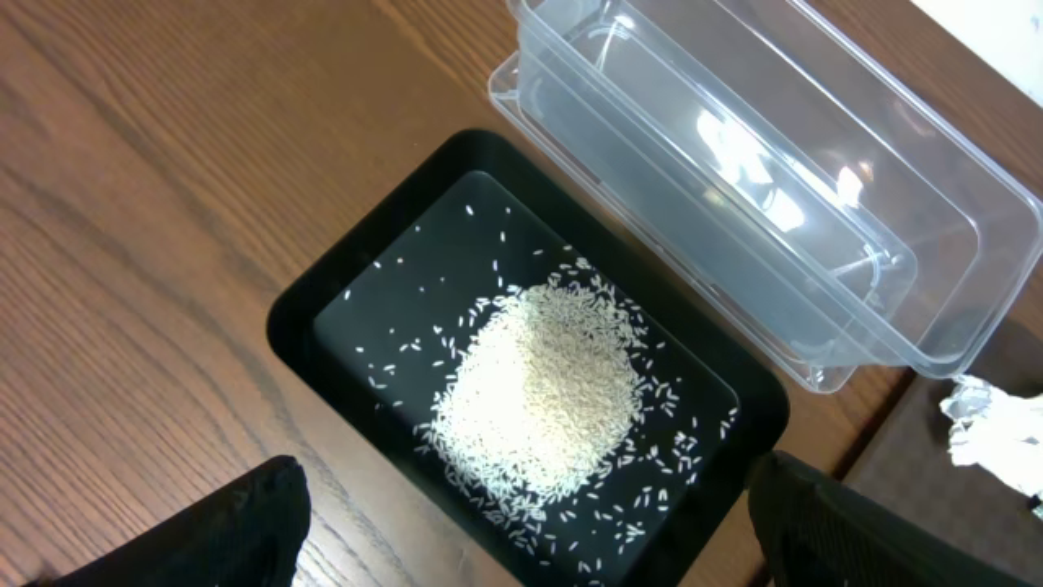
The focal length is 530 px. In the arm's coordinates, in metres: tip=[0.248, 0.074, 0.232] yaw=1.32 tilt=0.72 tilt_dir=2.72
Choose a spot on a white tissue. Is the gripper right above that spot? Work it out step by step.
White tissue: at (998, 429)
Going straight down, the gripper lands at: (465, 444)
Offset right in the image ≈ 0.345 m
Offset up in the image ≈ 0.010 m
Image right, in the arm's axes = (cos(yaw), sin(yaw)) = (cos(1.32), sin(1.32)) = (0.248, 0.969)
Image up, in the arm's axes = (-sin(yaw), cos(yaw)) = (-0.969, 0.248)
Move = offset right * image right + offset up * image up = 0.345 * (0.248, 0.969) + 0.010 * (-0.969, 0.248) = (0.076, 0.337) m
Target = tip + move = (0.248, 0.074) + (0.076, 0.337) = (0.324, 0.411) m
Length of the move = sqrt(0.076^2 + 0.337^2) = 0.345 m
Lined up (within 0.02 m)? 0.345 >= 0.02, so no
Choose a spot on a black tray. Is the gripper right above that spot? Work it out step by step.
Black tray: at (411, 295)
Going straight down, the gripper lands at: (465, 444)
Offset right in the image ≈ -0.037 m
Offset up in the image ≈ 0.093 m
Image right, in the arm's axes = (cos(yaw), sin(yaw)) = (cos(1.32), sin(1.32)) = (0.248, 0.969)
Image up, in the arm's axes = (-sin(yaw), cos(yaw)) = (-0.969, 0.248)
Move = offset right * image right + offset up * image up = -0.037 * (0.248, 0.969) + 0.093 * (-0.969, 0.248) = (-0.099, -0.013) m
Target = tip + move = (0.248, 0.074) + (-0.099, -0.013) = (0.149, 0.061) m
Length of the move = sqrt((-0.099)^2 + (-0.013)^2) = 0.100 m
Lined up (within 0.02 m)? 0.100 >= 0.02, so no
